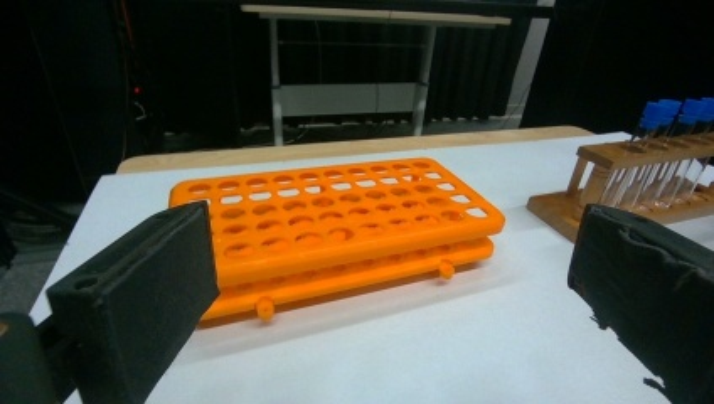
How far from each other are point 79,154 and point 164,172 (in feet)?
3.707

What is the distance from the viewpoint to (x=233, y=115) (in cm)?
163.8

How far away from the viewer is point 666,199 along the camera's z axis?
0.382m

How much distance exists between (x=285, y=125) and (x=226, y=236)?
6.963 feet

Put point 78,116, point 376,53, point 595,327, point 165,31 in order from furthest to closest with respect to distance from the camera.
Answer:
1. point 376,53
2. point 165,31
3. point 78,116
4. point 595,327

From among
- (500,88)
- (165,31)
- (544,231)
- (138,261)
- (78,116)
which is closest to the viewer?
(138,261)

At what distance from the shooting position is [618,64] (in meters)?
1.184

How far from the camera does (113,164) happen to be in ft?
4.378

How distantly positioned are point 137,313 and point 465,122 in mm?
2778

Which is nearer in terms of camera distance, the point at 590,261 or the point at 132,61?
the point at 590,261

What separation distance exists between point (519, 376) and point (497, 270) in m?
0.100

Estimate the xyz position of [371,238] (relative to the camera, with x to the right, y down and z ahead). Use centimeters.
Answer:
(1.0, 2.4, 25.0)

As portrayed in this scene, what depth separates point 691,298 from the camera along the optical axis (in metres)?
0.060

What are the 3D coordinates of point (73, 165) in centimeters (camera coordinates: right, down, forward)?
(-98.2, -12.8, 125.3)

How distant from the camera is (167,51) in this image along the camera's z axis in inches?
66.59

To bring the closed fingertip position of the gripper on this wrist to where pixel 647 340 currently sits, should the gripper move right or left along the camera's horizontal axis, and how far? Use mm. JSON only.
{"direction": "right", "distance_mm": 45}

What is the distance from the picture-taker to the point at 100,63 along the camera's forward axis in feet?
3.847

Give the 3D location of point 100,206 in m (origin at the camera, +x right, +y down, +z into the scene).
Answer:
(-0.246, 0.003, 0.348)

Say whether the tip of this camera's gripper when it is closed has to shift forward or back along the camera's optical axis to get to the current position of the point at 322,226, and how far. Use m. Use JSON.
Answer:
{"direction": "forward", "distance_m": 0.146}

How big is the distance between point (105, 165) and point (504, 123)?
7.964 feet

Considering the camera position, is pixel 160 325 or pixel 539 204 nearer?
pixel 160 325

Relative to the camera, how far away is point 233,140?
1.706 m

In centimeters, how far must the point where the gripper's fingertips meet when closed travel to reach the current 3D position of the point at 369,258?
13.8

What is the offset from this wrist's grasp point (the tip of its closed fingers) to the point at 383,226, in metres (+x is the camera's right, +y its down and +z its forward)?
(0.009, 0.010, 0.150)

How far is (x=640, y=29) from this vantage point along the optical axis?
1.110m

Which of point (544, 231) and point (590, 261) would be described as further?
point (544, 231)

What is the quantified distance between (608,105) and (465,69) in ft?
4.333
